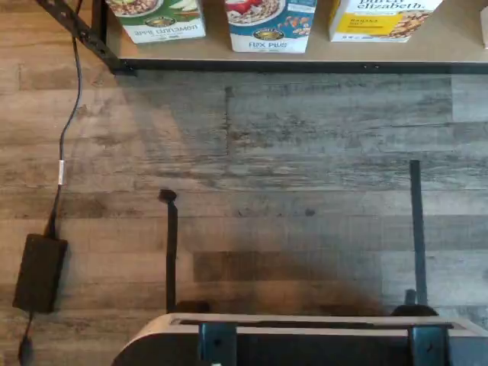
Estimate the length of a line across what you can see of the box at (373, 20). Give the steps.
Actual size ≈ 14.2 cm
Endpoints: (330, 20), (424, 20)
Size in the image = 424 - 330 = 94 px
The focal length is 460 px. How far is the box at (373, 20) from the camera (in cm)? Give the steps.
Depth = focal length · actual size / size in the image = 460 · 14.2 / 94 = 69.5 cm
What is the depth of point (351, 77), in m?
0.867
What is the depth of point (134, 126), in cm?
88.0
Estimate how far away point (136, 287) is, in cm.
87.2
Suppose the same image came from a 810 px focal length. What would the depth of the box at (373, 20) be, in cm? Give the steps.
Depth = focal length · actual size / size in the image = 810 · 14.2 / 94 = 122.4 cm
